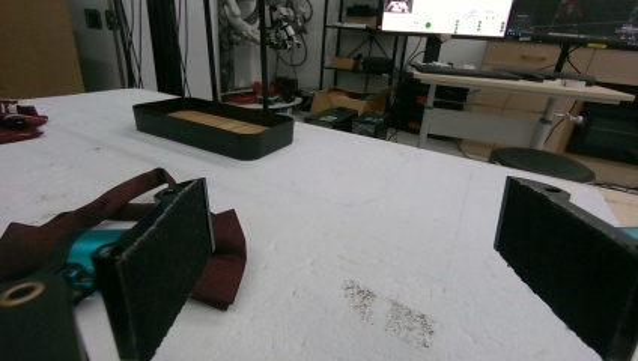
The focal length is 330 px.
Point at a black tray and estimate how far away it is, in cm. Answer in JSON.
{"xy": [247, 146], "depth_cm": 34.9}
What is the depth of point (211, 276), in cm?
17.1
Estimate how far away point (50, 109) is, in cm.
49.2
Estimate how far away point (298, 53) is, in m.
3.427
